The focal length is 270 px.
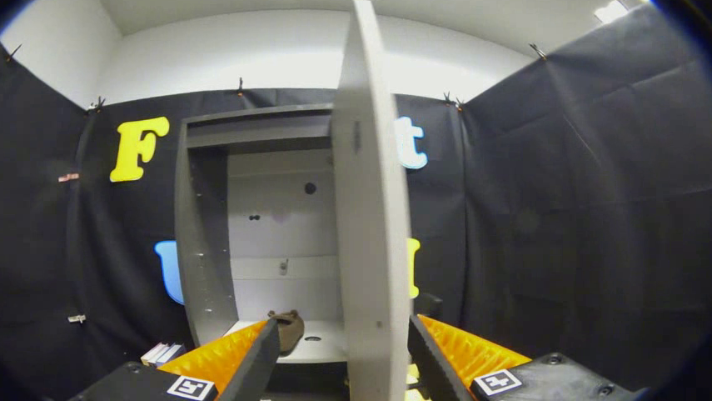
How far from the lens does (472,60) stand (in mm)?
1466

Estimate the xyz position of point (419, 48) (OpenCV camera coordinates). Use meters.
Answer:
(0.391, -1.045, 1.377)

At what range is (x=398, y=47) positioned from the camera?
134.1 cm

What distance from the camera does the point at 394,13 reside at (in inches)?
57.19

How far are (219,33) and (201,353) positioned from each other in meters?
1.702

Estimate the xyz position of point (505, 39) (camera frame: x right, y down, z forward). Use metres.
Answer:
(1.225, -1.482, 1.578)

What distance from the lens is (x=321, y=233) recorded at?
0.792 meters

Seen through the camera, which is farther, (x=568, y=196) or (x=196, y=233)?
(x=568, y=196)

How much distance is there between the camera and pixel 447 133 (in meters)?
1.239

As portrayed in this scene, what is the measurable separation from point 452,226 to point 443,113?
0.638 meters

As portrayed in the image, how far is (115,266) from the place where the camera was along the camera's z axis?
2.371ft

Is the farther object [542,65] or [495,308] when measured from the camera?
[495,308]

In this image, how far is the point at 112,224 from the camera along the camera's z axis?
2.456ft

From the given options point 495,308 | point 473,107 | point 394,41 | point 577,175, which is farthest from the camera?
point 394,41

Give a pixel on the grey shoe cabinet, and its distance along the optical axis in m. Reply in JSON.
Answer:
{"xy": [205, 228], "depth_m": 0.601}

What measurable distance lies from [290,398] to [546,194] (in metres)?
1.081

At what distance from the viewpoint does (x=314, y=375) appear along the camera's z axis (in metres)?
0.643

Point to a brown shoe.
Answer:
(289,329)

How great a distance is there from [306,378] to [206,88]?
1390 millimetres
